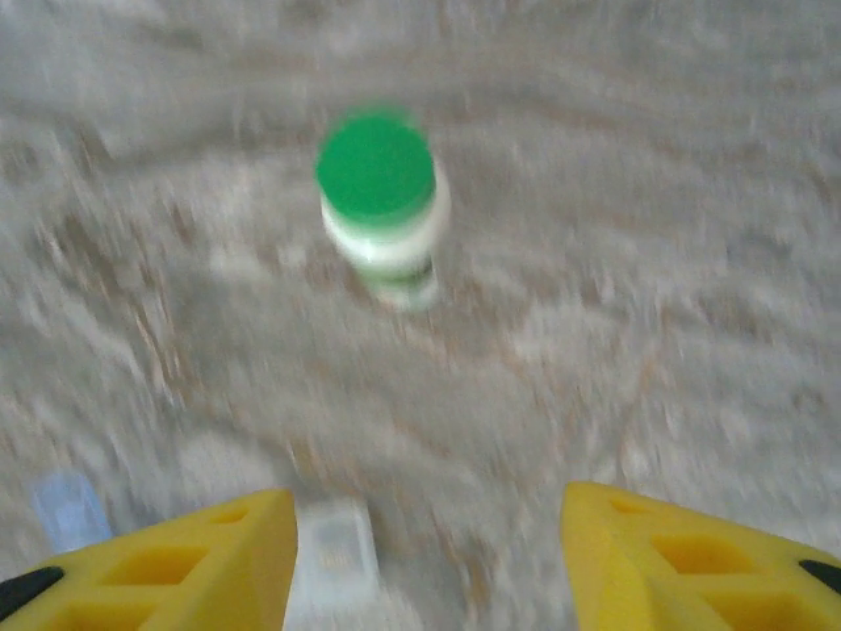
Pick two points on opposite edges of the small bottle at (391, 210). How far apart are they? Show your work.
True size ≈ 4.7 cm
Edge pixels: (324, 221), (450, 202)
Size in the image = √((450 - 324)² + (221 - 202)²) = 127 px
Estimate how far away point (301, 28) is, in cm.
31.4
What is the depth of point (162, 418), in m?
0.27
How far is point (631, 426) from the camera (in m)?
0.25
